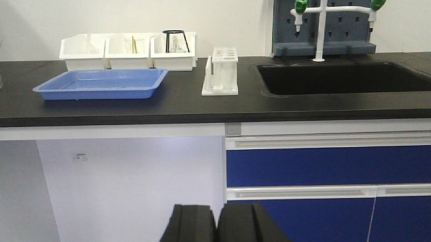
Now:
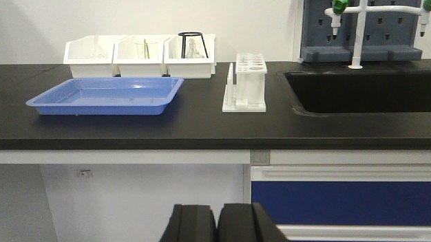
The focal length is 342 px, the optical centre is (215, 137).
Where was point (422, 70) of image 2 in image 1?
[374, 62]
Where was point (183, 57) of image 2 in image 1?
[167, 52]
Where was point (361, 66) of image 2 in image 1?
[323, 59]
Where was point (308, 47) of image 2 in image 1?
[278, 43]
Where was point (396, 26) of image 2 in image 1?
[354, 24]
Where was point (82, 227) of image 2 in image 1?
[78, 208]
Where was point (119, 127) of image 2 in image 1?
[114, 107]
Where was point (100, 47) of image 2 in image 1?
[92, 44]
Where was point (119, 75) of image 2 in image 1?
[110, 68]
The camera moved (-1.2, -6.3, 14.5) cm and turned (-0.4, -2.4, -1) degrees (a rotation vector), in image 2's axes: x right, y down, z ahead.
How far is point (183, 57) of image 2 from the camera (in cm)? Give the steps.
Match in image 1: (167, 52)
Lens distortion: small
Corrected for the turn = (167, 52) rotated by (0.4, 2.4, 1) degrees = (183, 49)
Parallax in y = 49 - 57 = -8 px, too small to triangulate
Depth by eye ~ 110.2 cm
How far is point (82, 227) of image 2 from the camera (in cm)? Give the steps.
Match in image 1: (78, 208)
Lens distortion: small
Corrected for the turn = (78, 208) rotated by (0.4, 2.4, 1) degrees = (93, 202)
Parallax in y = 202 - 227 = -25 px
Pixels from centre = 202 - 137 = 65 px
Depth = (focal length * move down - pixels from centre * move ahead) / parallax = (342 * (-6.3) - 65 * 14.5) / (-25) = (-2154.6 - 942.5) / (-25) = -3097.1 / (-25) = 123.9 cm
